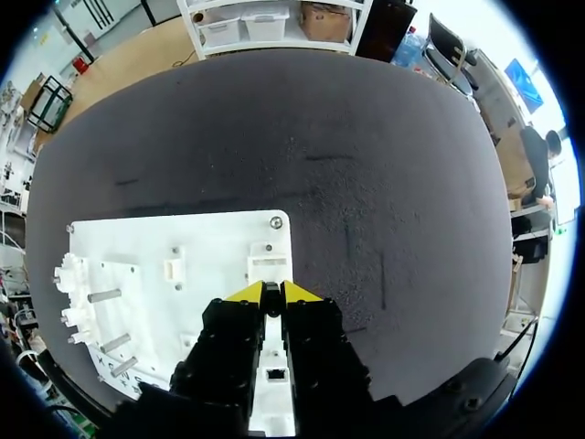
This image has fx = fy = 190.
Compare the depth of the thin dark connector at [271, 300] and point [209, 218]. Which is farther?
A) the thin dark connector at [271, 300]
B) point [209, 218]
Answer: B
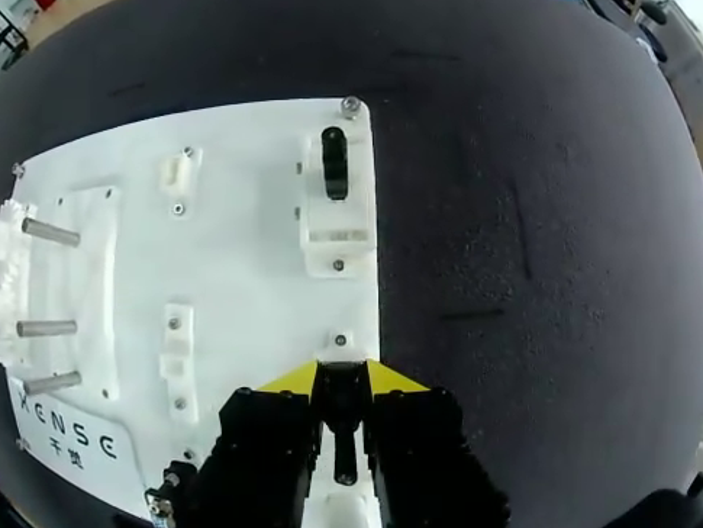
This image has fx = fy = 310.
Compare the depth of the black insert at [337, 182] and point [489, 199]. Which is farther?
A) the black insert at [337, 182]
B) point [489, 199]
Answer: B
